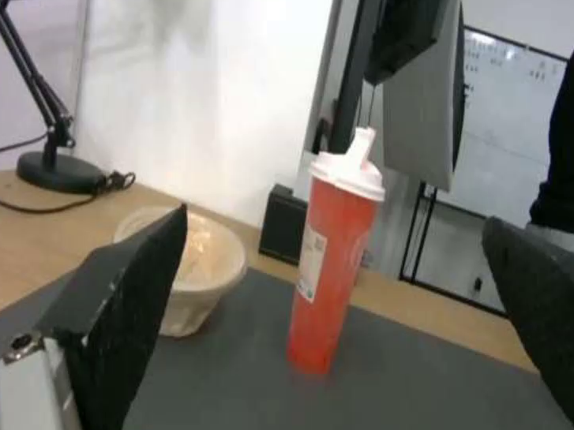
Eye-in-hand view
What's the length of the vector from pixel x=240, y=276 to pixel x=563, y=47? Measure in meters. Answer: That's roughly 3.464 meters.
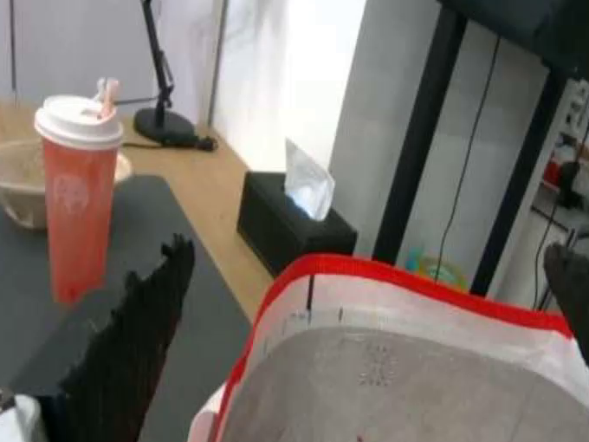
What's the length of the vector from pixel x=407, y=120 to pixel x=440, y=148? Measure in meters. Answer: That's roughly 0.128 meters.
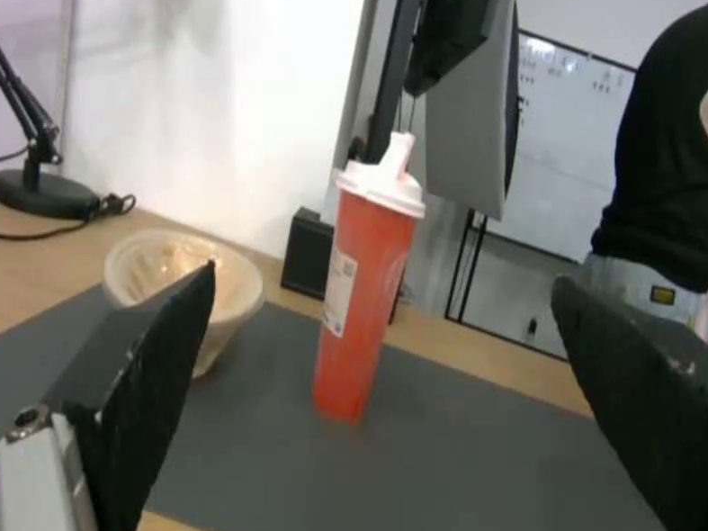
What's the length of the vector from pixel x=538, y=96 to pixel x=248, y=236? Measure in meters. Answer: That's roughly 2.698 meters.
